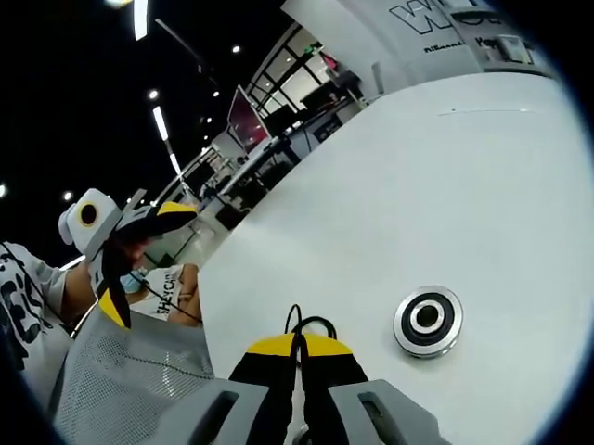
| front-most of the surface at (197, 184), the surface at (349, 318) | surface at (349, 318) |
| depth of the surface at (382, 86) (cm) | 143.2 |
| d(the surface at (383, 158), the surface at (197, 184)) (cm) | 344.4 |
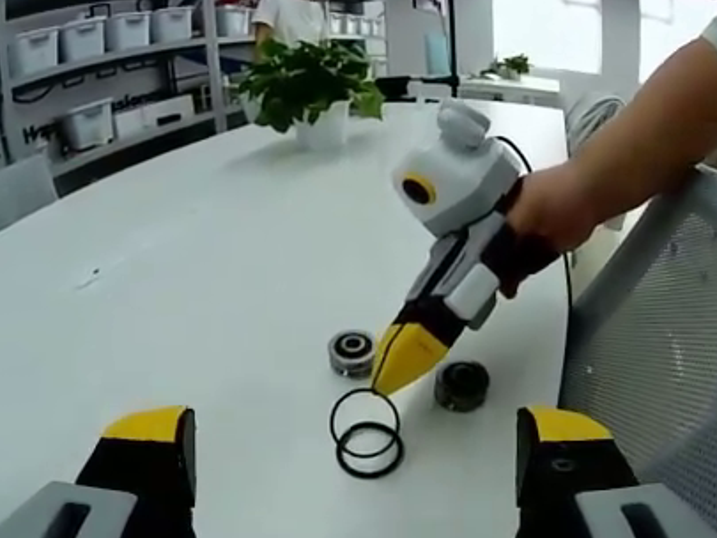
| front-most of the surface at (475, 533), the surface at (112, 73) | surface at (475, 533) |
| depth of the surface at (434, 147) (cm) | 23.4 |
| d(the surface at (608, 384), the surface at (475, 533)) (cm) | 16.7 |
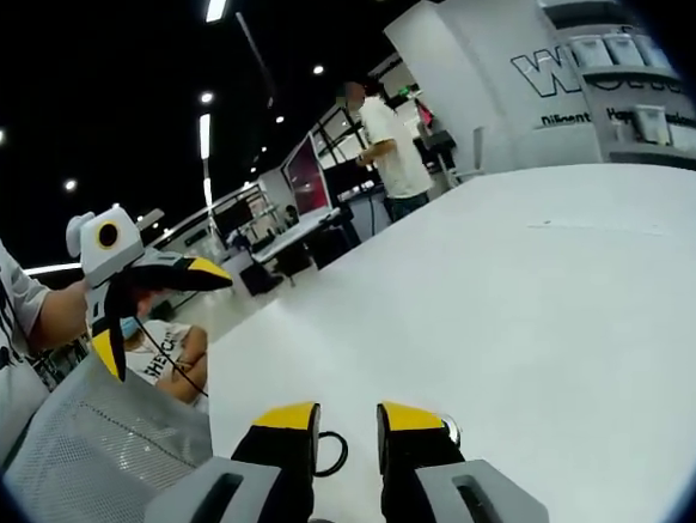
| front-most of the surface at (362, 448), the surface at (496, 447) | surface at (496, 447) |
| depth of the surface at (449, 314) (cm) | 27.0 |
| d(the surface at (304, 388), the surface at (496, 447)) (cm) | 20.9 |
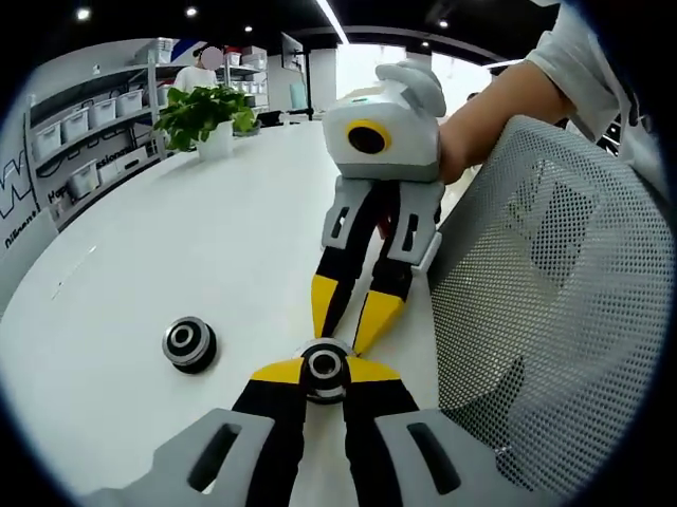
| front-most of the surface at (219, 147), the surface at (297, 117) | surface at (219, 147) |
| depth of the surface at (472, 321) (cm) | 16.0 |
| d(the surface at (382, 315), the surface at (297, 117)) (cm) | 202.5 |
